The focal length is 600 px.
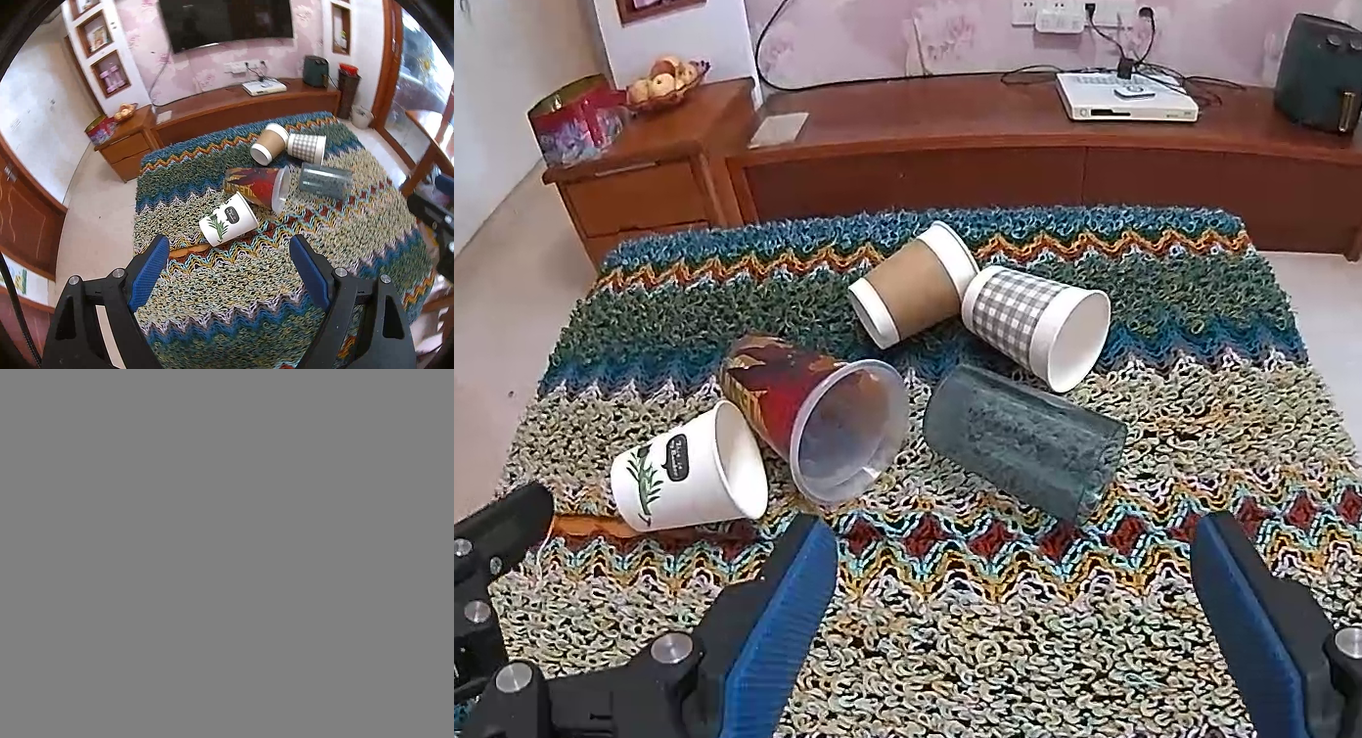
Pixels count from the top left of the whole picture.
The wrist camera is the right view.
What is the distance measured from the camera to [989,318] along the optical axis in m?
0.404

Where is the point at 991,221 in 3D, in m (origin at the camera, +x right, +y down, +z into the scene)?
(0.076, -0.137, 0.549)

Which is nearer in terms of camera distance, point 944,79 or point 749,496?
point 749,496

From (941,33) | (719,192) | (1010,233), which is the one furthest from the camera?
(941,33)

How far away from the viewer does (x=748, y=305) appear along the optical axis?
509 millimetres

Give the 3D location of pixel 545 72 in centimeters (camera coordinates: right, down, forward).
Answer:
(-180.4, -136.6, 225.1)

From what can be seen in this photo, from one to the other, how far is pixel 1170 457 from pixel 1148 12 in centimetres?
149.5

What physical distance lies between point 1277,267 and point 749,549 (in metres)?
1.561

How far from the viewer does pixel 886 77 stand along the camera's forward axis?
1587mm

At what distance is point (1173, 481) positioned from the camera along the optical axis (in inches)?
13.66

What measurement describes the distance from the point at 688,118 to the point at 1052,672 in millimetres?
1427

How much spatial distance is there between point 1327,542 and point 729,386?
0.396m

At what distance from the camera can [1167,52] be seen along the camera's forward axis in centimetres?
141.7

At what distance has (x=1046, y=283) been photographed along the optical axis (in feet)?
1.272

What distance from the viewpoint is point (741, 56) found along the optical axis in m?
1.460

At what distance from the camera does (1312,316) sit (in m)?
1.285

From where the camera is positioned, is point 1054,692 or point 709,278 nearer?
point 1054,692
